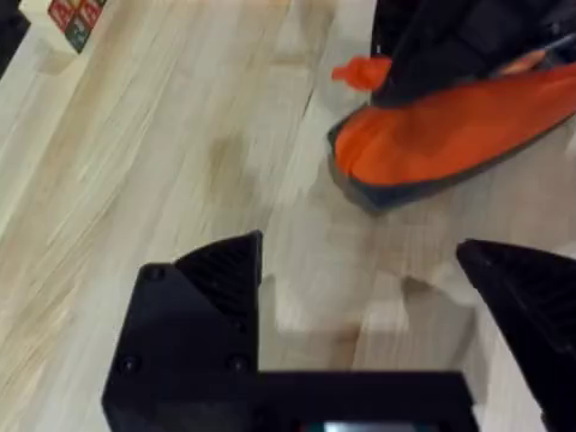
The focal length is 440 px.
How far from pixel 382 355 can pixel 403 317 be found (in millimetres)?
32

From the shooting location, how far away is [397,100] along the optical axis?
0.766 ft

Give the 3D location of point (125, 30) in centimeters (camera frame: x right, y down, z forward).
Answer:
(-16.8, -19.2, 44.5)

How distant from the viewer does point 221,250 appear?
16.7cm

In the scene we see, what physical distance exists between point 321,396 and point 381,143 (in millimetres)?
221

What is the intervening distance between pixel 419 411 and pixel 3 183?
42.6 centimetres

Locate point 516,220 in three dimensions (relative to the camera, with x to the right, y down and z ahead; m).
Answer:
(0.174, 0.003, 0.345)

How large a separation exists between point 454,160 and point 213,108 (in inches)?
8.50

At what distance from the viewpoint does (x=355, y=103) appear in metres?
0.391

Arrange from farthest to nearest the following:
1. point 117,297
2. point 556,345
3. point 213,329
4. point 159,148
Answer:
point 159,148
point 117,297
point 556,345
point 213,329

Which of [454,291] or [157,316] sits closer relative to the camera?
[157,316]

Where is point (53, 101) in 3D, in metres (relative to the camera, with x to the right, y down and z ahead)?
(-0.233, -0.114, 0.423)

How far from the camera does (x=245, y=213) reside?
36.4 cm

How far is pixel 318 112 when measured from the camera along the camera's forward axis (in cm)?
39.2

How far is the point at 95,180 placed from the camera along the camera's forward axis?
388 mm

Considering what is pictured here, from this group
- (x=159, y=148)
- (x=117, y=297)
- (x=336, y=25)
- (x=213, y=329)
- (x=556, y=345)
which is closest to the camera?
(x=213, y=329)

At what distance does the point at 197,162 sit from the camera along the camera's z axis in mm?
385

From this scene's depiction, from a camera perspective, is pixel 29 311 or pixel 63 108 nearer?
pixel 29 311

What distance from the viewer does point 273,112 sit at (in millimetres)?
396

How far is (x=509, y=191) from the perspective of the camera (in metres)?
0.354

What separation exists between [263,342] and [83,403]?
0.471 ft

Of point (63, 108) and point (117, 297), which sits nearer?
point (117, 297)

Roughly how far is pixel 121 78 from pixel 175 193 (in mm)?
142
